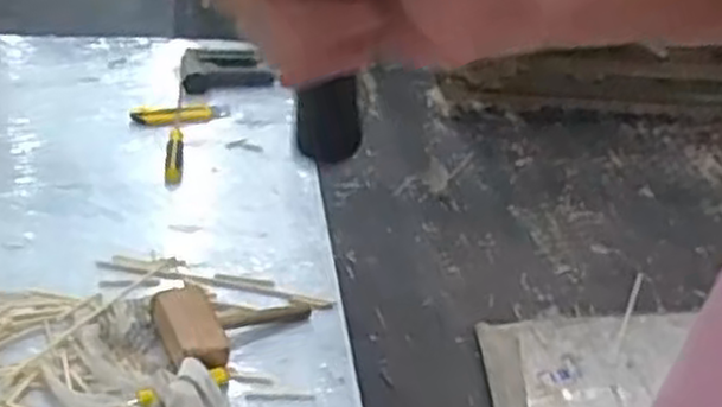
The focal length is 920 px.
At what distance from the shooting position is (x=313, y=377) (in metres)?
1.169

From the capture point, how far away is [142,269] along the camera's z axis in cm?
129.6

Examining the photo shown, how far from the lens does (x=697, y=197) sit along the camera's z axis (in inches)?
102.84

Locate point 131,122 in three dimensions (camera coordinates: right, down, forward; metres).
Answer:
(-0.409, -0.143, 1.610)

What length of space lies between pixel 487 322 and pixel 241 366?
3.317 feet

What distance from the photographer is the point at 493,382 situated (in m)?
1.913

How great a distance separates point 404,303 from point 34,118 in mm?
924

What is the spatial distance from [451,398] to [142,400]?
0.907m

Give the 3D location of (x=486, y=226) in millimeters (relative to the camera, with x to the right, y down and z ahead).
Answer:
(320, 60, 2420)

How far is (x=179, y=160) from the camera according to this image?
1500 millimetres

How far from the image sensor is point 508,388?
1904mm

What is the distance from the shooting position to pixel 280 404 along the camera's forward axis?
1.120 metres

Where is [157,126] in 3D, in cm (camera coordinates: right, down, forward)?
(-36.1, -13.6, 160.8)

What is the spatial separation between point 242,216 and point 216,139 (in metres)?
0.208

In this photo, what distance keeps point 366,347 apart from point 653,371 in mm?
598

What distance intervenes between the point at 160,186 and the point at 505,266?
106.6 centimetres

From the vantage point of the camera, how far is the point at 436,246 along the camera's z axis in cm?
231.3

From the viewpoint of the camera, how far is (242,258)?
1.354 metres
